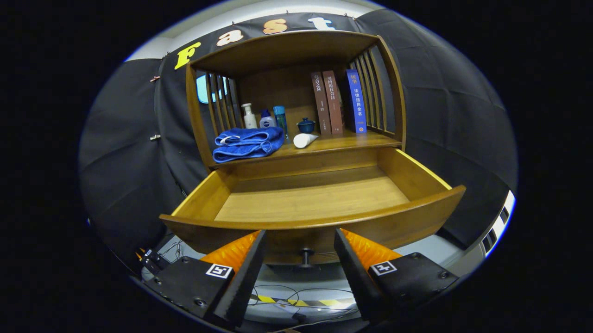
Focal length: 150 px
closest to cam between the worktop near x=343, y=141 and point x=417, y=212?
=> Looks like point x=417, y=212.
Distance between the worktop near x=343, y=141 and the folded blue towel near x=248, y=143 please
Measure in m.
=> Somewhere around 0.249 meters.
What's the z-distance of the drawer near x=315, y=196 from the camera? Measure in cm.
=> It's about 35.9 centimeters away.
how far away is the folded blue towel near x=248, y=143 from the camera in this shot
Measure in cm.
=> That's 35.4 centimeters.
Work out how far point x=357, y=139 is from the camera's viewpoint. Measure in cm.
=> About 38.9 centimeters.
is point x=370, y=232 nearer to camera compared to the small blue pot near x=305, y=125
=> Yes
